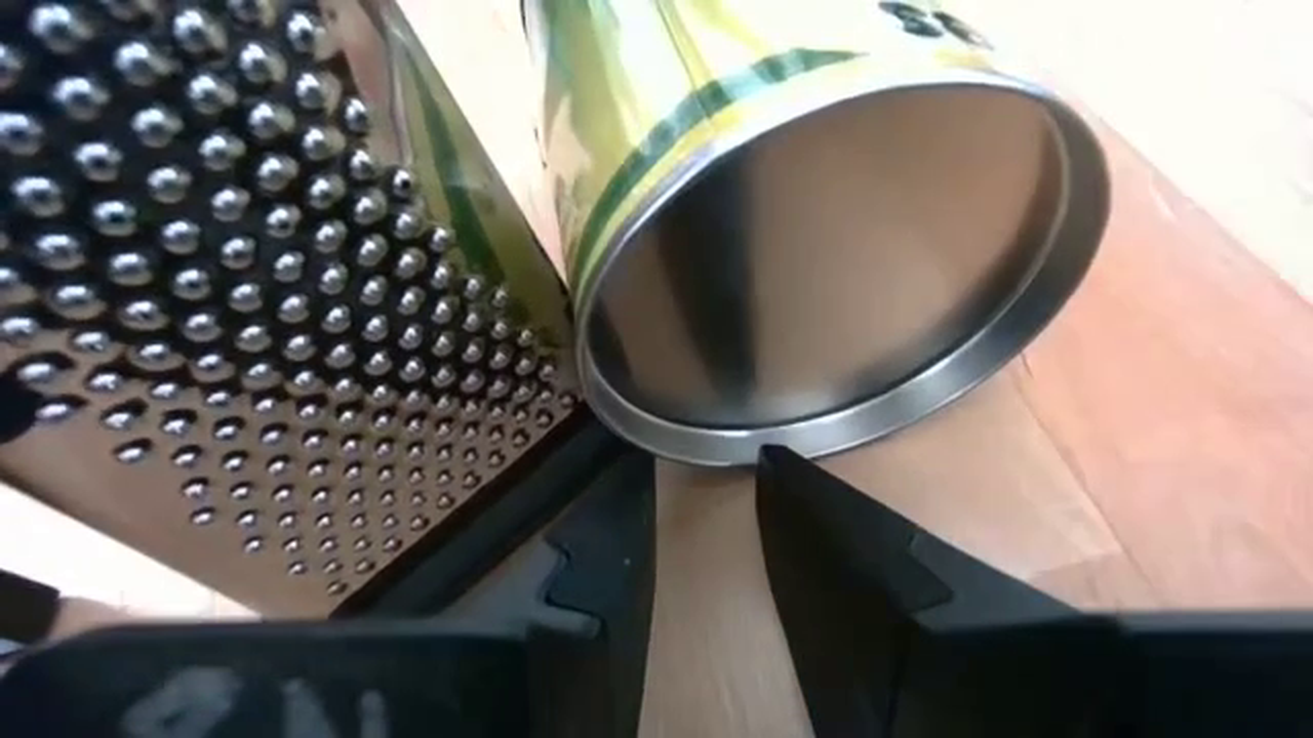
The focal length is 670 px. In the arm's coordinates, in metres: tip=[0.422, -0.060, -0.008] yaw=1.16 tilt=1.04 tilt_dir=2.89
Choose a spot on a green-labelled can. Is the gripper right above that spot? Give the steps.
Green-labelled can: pixel (719, 121)
Going straight down, the gripper lands at: (721, 480)
Gap right in the image: about 0.010 m
Gap up in the image: about 0.009 m
Image right, in the arm's axes = (cos(yaw), sin(yaw)) = (cos(1.16), sin(1.16)) = (0.399, 0.917)
Image up, in the arm's axes = (-sin(yaw), cos(yaw)) = (-0.917, 0.399)
Move = gap right * image right + gap up * image up = 0.010 * (0.399, 0.917) + 0.009 * (-0.917, 0.399) = (-0.004, 0.013) m
New position = tip + move = (0.422, -0.060) + (-0.004, 0.013) = (0.418, -0.047) m
Length of the move = sqrt((-0.004)^2 + 0.013^2) = 0.014 m
Lined up (within 0.02 m)? 0.014 < 0.02, so yes
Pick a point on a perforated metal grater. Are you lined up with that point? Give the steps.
Perforated metal grater: pixel (290, 372)
Going straight down, the gripper lands at: (721, 480)
Gap right in the image: about -0.042 m
Gap up in the image: about -0.007 m, ignoring height (the point only appears above the landing spot because of the viewpoint)
Image right, in the arm's axes = (cos(yaw), sin(yaw)) = (cos(1.16), sin(1.16)) = (0.399, 0.917)
Image up, in the arm's axes = (-sin(yaw), cos(yaw)) = (-0.917, 0.399)
Move = gap right * image right + gap up * image up = -0.042 * (0.399, 0.917) + (-0.007) * (-0.917, 0.399) = (-0.010, -0.041) m
New position = tip + move = (0.422, -0.060) + (-0.010, -0.041) = (0.412, -0.101) m
Length of the move = sqrt((-0.010)^2 + (-0.041)^2) = 0.042 m
Lined up (within 0.02 m)? 0.042 >= 0.02, so no
